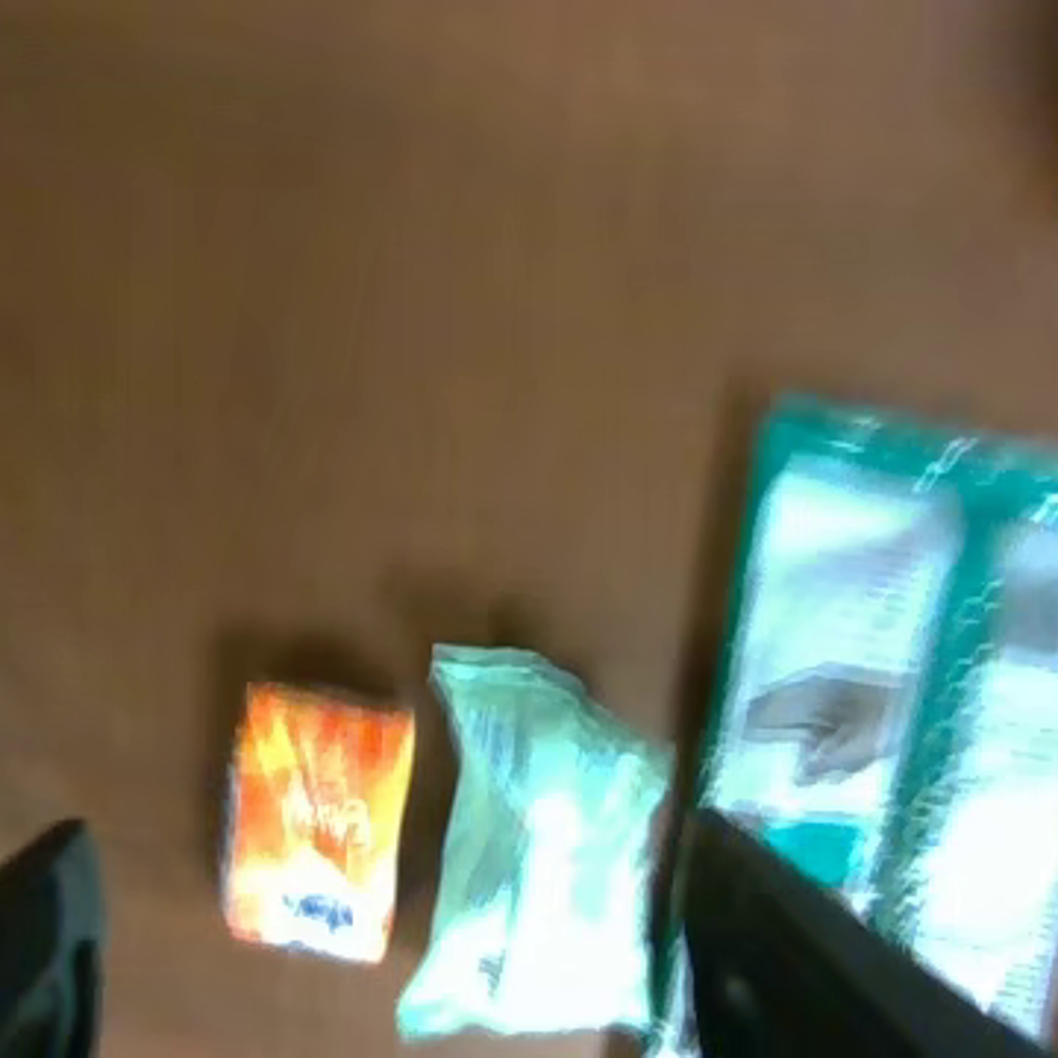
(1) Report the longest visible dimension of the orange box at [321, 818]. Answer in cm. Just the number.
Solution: 8.0
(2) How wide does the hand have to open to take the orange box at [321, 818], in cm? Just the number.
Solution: 5.2
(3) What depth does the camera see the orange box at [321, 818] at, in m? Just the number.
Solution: 0.286
